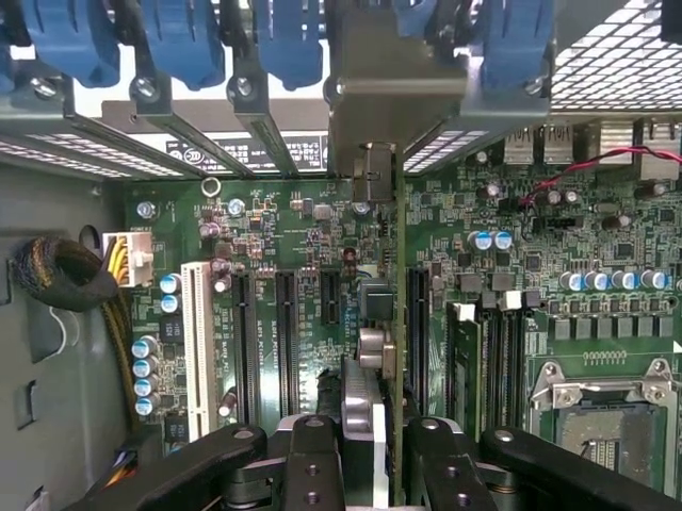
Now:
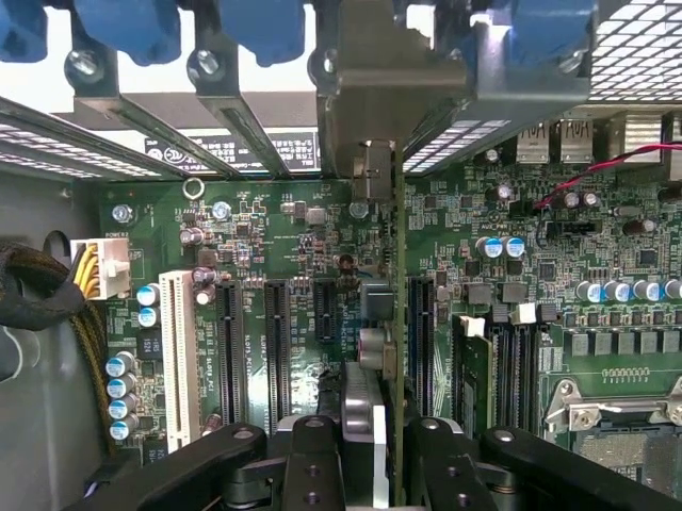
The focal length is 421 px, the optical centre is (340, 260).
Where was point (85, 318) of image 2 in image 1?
[114, 305]
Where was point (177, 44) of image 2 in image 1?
[222, 73]
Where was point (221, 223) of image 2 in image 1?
[235, 218]
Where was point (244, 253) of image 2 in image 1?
[257, 246]
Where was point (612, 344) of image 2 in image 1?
[591, 329]
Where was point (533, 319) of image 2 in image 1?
[519, 305]
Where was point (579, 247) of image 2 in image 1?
[562, 240]
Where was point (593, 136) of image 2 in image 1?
[573, 140]
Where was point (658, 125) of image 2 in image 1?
[629, 130]
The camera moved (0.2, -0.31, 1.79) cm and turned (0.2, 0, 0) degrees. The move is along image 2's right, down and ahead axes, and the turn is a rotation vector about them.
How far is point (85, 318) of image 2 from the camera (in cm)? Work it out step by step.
Same point in image 1: (114, 305)
Lens distortion: small
Corrected for the turn = (114, 305) rotated by (-0.2, 0, 0) degrees = (114, 306)
Disparity in x = 114 - 85 = 29 px
Pixels from centre = 114 - 340 = -226 px
Depth = (focal length * move right - pixels from centre * move ahead) / disparity = (421 * 0.2 - (-226) * 1.79) / 29 = (84.2 - (-404.54)) / 29 = 488.74 / 29 = 16.9 cm
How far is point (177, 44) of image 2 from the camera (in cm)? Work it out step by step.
Same point in image 1: (222, 73)
Lens distortion: small
Corrected for the turn = (222, 73) rotated by (-0.2, 0, 0) degrees = (222, 75)
Disparity in x = 222 - 177 = 45 px
Pixels from centre = 222 - 340 = -118 px
Depth = (focal length * move right - pixels from centre * move ahead) / disparity = (421 * 0.2 - (-118) * 1.79) / 45 = (84.2 - (-211.22)) / 45 = 295.42 / 45 = 6.6 cm
